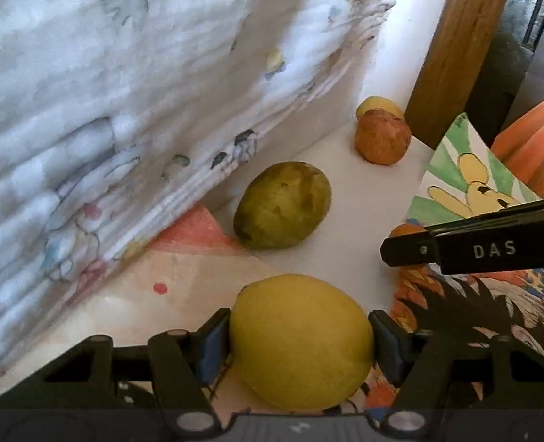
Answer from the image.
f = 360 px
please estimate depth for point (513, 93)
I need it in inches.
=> 21.2 inches
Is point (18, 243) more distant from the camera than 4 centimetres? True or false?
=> true
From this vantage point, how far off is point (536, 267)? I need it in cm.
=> 11.1 centimetres
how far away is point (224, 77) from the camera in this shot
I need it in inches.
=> 5.6 inches
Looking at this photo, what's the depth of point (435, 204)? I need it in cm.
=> 34.7 centimetres
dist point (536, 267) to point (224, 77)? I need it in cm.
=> 15.0 centimetres
